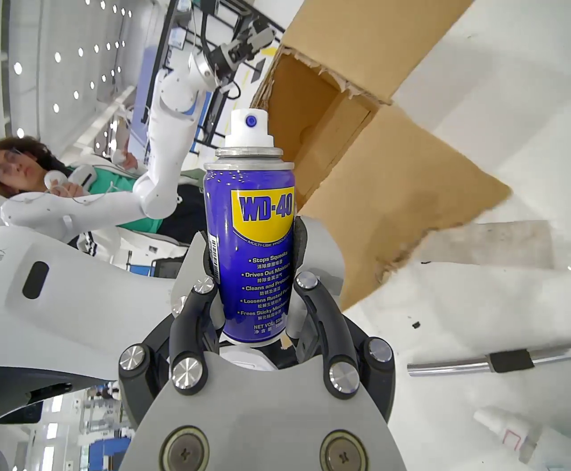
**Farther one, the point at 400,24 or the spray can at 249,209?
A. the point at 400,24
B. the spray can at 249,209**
A

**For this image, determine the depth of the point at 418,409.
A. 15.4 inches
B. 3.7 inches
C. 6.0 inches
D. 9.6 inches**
D

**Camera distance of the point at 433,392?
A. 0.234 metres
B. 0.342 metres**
A

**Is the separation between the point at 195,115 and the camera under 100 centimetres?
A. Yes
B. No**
A

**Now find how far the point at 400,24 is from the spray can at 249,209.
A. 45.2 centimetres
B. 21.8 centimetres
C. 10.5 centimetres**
B

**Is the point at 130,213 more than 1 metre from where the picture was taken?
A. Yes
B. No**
B

